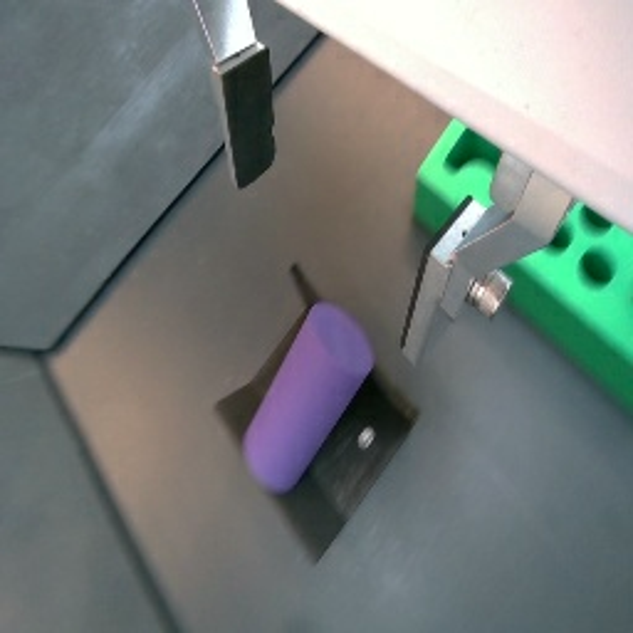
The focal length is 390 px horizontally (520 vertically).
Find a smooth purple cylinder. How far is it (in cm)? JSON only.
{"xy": [330, 357], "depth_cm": 23.6}
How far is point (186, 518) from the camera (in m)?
0.33
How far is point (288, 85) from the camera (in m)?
0.42
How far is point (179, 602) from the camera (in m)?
0.32
